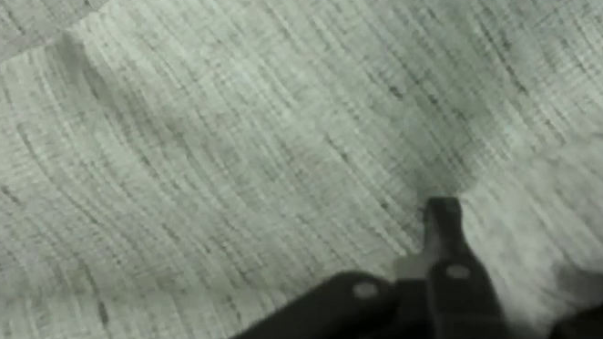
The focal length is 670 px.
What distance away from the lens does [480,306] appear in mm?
110

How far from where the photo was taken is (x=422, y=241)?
0.174 meters

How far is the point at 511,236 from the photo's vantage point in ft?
0.410

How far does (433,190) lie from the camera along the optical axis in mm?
173

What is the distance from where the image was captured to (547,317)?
109 mm

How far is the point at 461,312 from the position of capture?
0.108 meters

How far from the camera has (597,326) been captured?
0.101m

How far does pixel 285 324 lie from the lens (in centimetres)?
11.0

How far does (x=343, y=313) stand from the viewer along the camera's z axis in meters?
0.113
